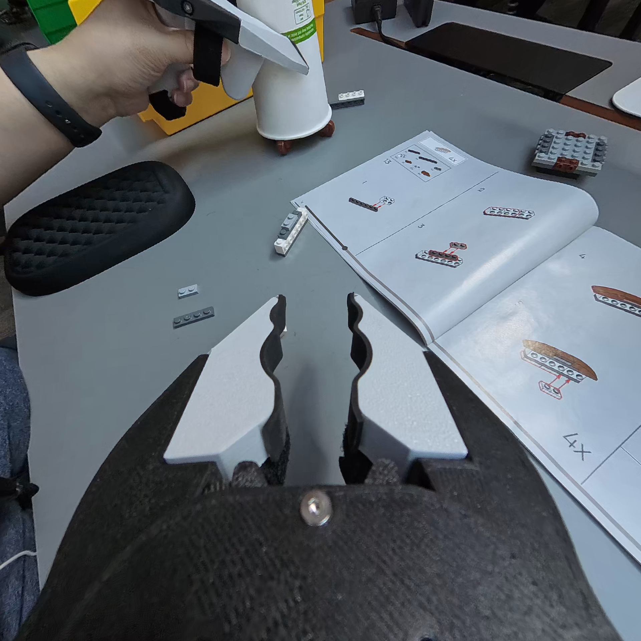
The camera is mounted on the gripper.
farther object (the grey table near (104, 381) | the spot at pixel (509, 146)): the spot at pixel (509, 146)
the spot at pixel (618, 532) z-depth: 13 cm
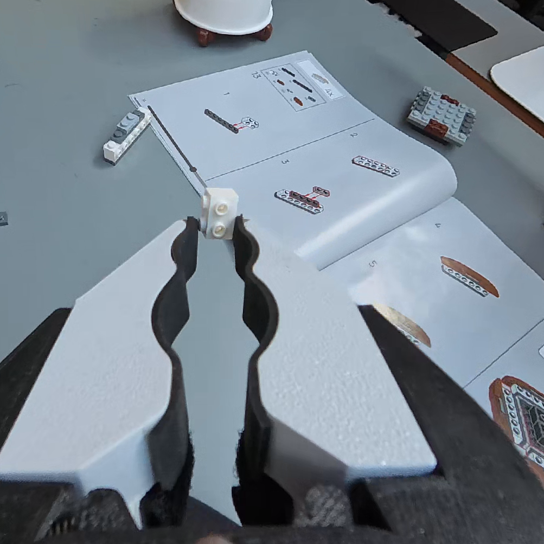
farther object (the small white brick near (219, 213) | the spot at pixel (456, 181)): the spot at pixel (456, 181)
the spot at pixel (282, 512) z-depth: 20 cm
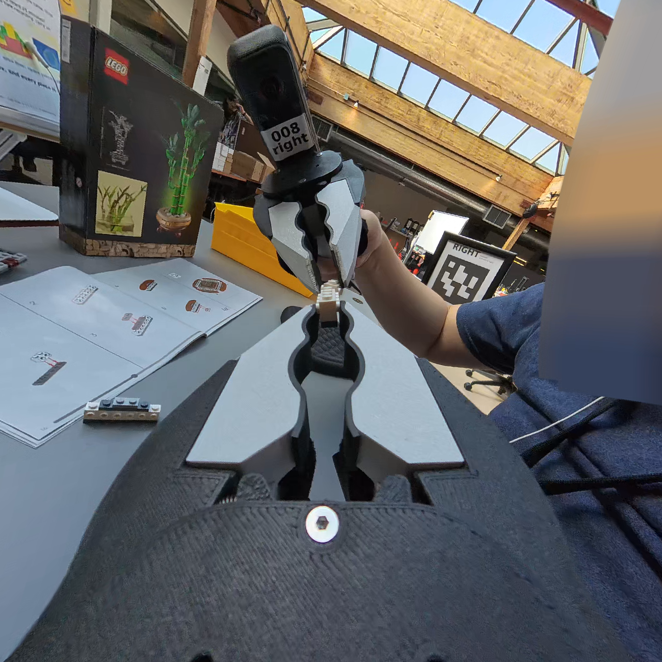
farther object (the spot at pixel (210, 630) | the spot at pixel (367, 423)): the spot at pixel (367, 423)
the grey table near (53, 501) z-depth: 16 cm
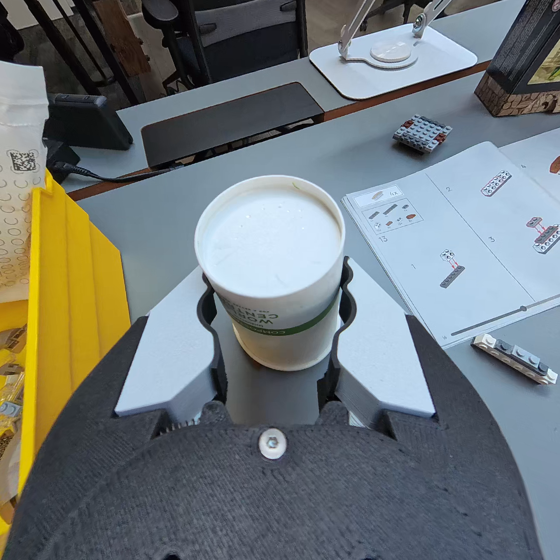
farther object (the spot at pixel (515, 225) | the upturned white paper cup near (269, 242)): the spot at pixel (515, 225)
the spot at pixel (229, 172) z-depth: 29 cm
